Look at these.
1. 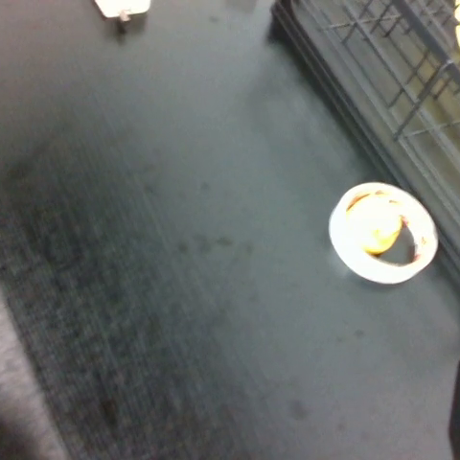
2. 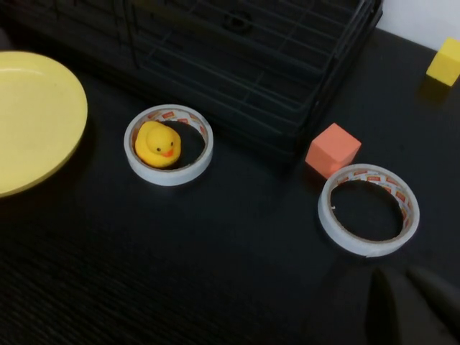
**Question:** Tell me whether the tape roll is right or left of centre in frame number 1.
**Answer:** right

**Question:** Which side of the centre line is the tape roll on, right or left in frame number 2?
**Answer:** right

